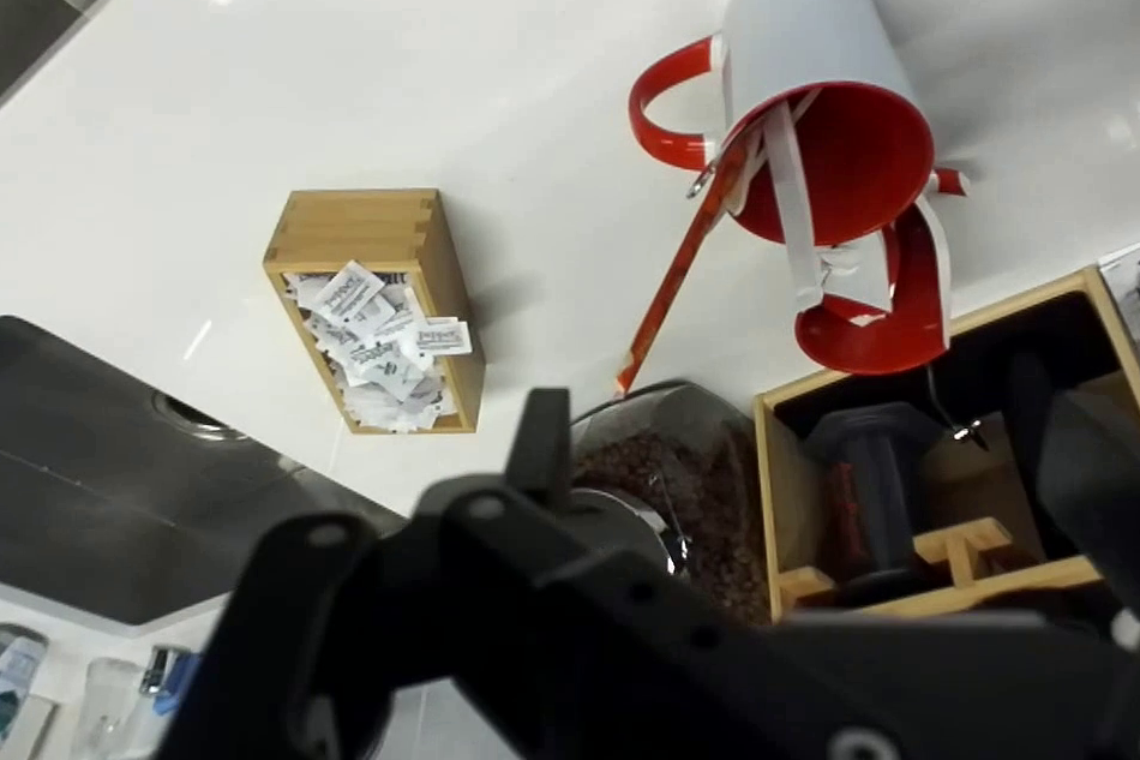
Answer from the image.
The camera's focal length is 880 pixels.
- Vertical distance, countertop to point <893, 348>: 0.101 meters
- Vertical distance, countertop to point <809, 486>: 0.065 meters
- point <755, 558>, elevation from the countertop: 0.124 meters
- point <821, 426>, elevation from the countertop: 0.034 meters
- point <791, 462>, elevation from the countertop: 0.050 meters
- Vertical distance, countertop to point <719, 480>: 0.071 meters
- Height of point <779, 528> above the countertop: 0.113 meters
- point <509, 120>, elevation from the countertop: 0.000 meters
